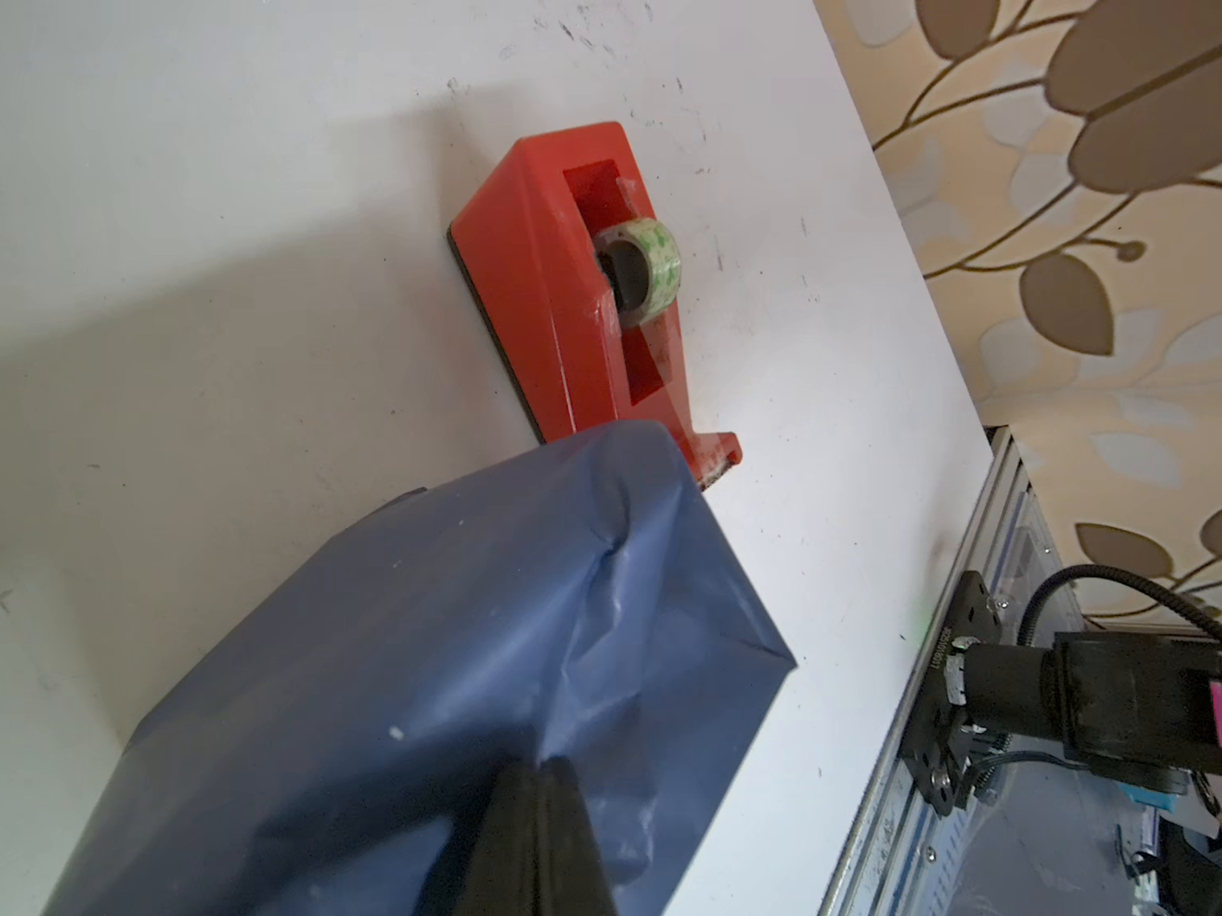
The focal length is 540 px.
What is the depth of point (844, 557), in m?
0.390
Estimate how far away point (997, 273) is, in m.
0.541
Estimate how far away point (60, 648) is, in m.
0.158
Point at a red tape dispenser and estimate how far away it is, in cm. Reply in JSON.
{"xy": [551, 274], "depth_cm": 21.0}
